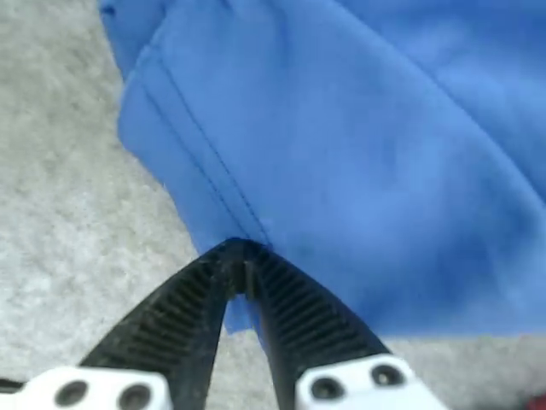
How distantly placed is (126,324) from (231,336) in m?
0.066

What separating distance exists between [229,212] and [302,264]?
1.20 inches

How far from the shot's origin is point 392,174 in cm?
11.3

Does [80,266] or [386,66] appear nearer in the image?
[386,66]

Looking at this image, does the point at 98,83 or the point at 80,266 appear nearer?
the point at 98,83

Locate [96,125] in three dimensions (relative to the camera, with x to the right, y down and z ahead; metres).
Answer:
(-0.049, -0.022, 0.110)

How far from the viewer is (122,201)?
123 mm

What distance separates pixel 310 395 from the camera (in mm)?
73

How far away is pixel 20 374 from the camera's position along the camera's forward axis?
17.1cm

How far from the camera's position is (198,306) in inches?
3.84

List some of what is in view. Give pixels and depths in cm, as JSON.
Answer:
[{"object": "blue shirt", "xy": [384, 145], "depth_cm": 10.8}]

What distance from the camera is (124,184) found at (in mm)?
120

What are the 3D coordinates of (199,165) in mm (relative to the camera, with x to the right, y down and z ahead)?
(-21, -11, 116)

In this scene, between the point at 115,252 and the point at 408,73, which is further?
the point at 115,252

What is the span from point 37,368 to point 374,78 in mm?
177

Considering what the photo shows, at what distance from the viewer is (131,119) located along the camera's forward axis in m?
0.109

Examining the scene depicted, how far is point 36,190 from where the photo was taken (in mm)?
123

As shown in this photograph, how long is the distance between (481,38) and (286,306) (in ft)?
0.265
